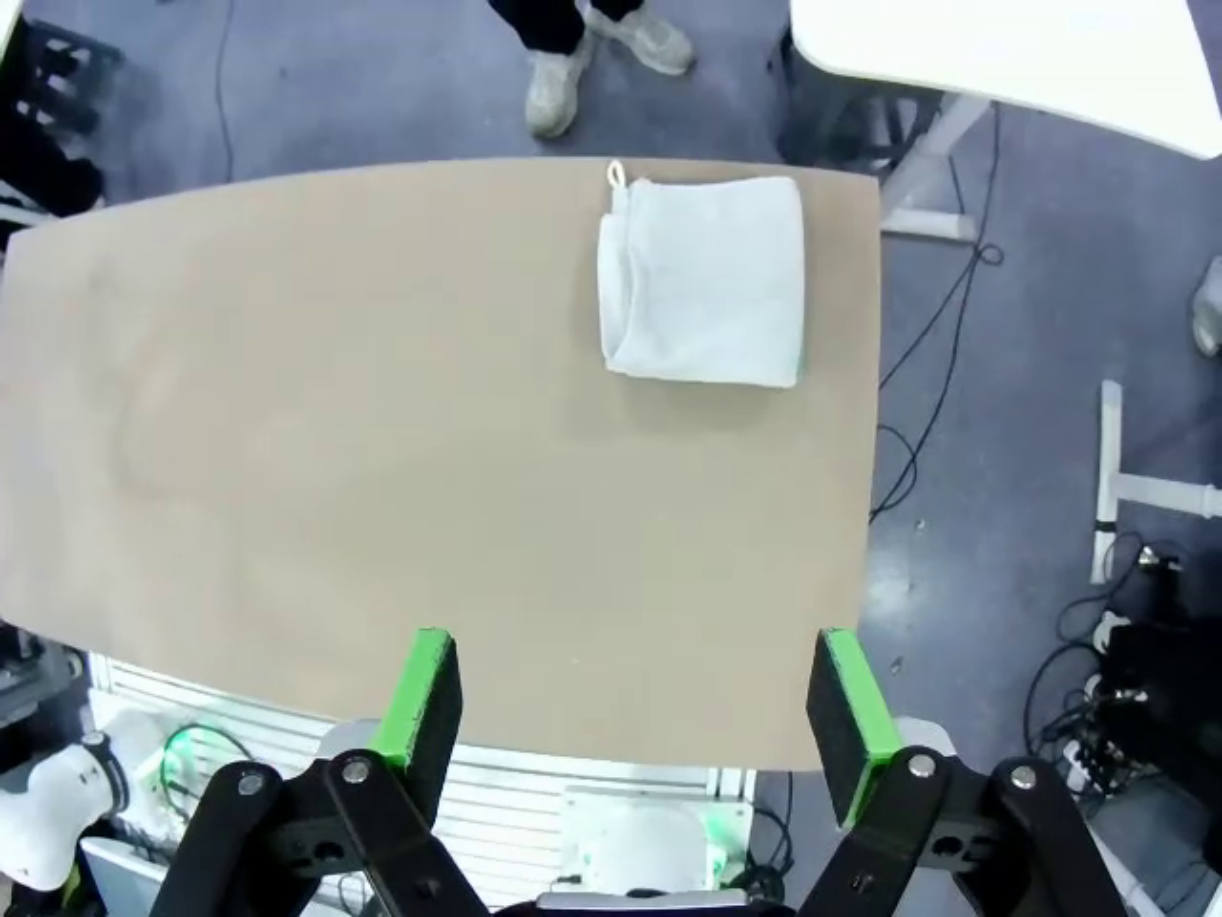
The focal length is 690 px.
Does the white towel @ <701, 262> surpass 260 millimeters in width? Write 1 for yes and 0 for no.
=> 0
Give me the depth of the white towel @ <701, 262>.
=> About 23.0 inches from the camera.
